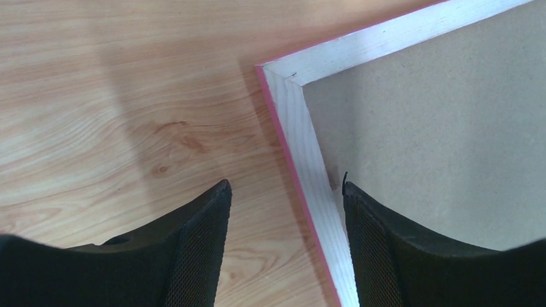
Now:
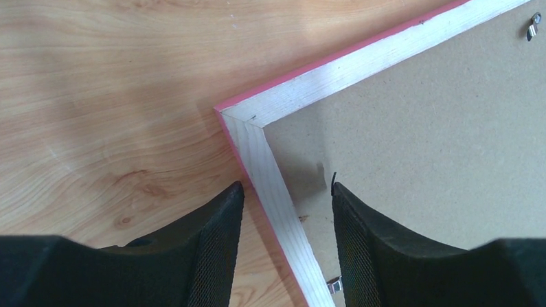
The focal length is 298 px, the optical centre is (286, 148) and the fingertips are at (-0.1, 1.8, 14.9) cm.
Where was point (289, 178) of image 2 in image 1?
[324, 144]
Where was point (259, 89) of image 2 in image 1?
[301, 47]
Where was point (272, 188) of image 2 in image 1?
[306, 153]
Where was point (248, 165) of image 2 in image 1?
[284, 125]
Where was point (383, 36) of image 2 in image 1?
[433, 2]
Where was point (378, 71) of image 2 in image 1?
[425, 40]
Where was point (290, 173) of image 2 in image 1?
[325, 139]
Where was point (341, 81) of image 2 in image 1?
[385, 46]
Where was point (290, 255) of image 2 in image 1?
[318, 225]
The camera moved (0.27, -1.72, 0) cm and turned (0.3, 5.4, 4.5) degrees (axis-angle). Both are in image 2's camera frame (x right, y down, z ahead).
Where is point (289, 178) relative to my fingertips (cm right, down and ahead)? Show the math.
In image 1: (324, 144)
Lens distortion: small
With the camera's turn undone = (324, 144) rotated by (-0.3, -5.4, -4.5) degrees = (295, 144)
Disparity in y = 144 - 178 = -34 px
Pixels from centre = 144 - 148 = -4 px
Depth = (focal length × move down - pixels from centre × move ahead) / disparity = (298 × (-1.72) - (-4) × 0) / (-34) = (-512.56 - 0) / (-34) = -512.56 / (-34) = 15.1 cm
Right of the camera = (x - centre x) × depth / focal length = (289 - 286) × 15.1 / 298 = 0.2 cm
Down from the camera = (y - centre y) × depth / focal length = (178 - 148) × 15.1 / 298 = 1.5 cm
Offset = (right, down, depth) - fingertips = (0.2, 1.5, 15.1) - (-0.1, 1.8, 14.9) = (0.3, -0.3, 0.2) cm
Between the fingers? yes
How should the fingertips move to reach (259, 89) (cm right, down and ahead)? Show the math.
In image 1: (301, 47)
Lens distortion: small
With the camera's turn undone = (301, 47) rotated by (-0.3, -5.4, -4.5) degrees = (265, 49)
Disparity in y = 49 - 89 = -40 px
Pixels from centre = 49 - 148 = -99 px
Depth = (focal length × move down - pixels from centre × move ahead) / disparity = (298 × (-1.72) - (-99) × 0) / (-40) = (-512.56 - 0) / (-40) = -512.56 / (-40) = 12.8 cm
Right of the camera = (x - centre x) × depth / focal length = (259 - 286) × 12.8 / 298 = -1.2 cm
Down from the camera = (y - centre y) × depth / focal length = (89 - 148) × 12.8 / 298 = -2.5 cm
Offset = (right, down, depth) - fingertips = (-1.2, -2.5, 12.8) - (-0.1, 1.8, 14.9) = (-1.1, -4.3, -2.1) cm
Between the fingers? no
